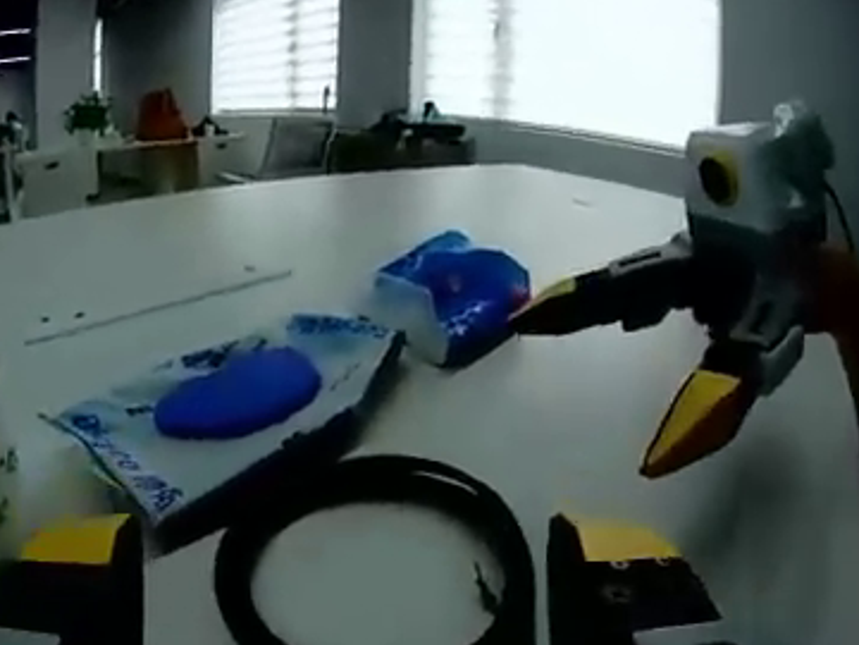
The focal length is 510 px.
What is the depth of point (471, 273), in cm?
39.7
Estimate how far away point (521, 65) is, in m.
2.344
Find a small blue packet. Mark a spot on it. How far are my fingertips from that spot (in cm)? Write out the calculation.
Where the fingertips would meet: at (354, 480), depth ≈ 12.4 cm
Small blue packet: at (452, 292), depth ≈ 38.5 cm
Forward = object depth - fingertip depth = 38.5 - 12.4 = 26.1 cm
Right of the fingertips ≈ 7.0 cm
Down from the fingertips ≈ -4.5 cm
Straight-line distance = sqrt(forward^2 + right^2 + down^2) = sqrt(26.1^2 + 7.0^2 + (-4.5)^2) = 27.4 cm
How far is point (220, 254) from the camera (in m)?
0.615
